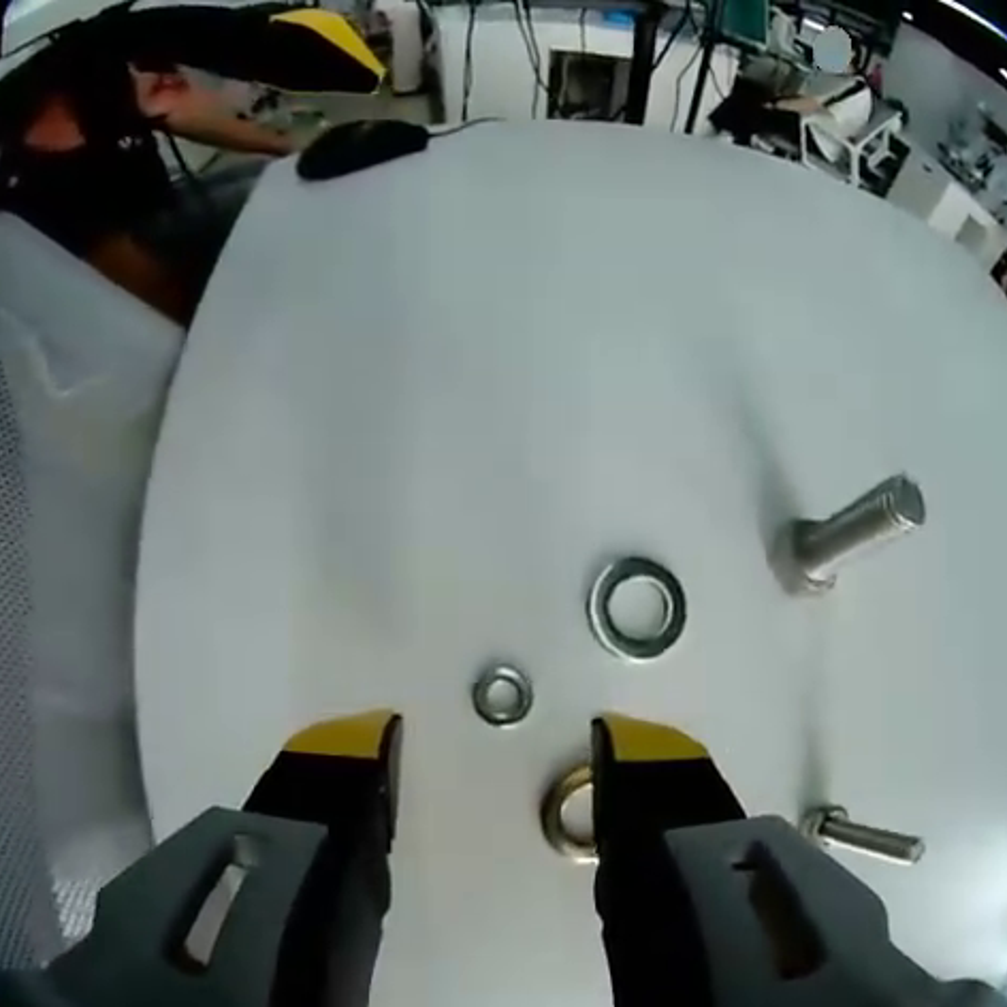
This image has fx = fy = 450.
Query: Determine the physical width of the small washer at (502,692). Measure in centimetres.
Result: 1.9 cm.
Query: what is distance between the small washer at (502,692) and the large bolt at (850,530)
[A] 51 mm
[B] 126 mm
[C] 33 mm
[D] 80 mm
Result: B
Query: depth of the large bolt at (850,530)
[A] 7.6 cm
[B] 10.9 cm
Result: B
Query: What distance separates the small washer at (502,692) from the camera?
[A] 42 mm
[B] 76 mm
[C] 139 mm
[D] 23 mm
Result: C
